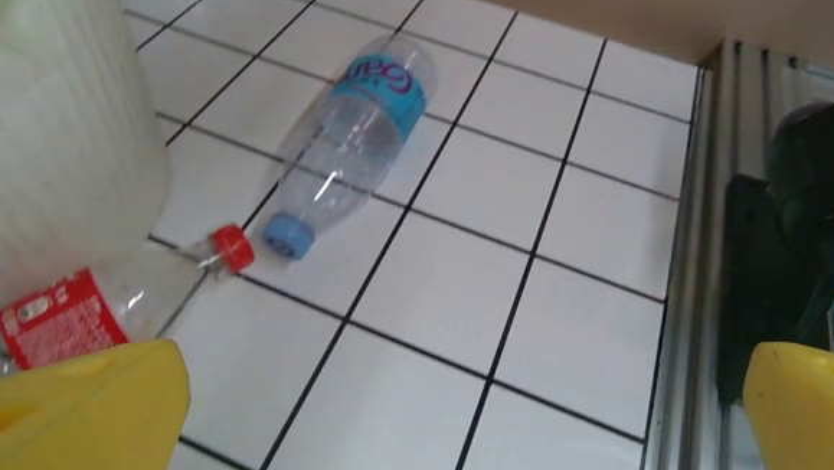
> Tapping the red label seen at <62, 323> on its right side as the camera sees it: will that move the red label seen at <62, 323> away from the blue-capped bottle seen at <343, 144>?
yes
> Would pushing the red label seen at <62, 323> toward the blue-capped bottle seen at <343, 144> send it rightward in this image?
yes
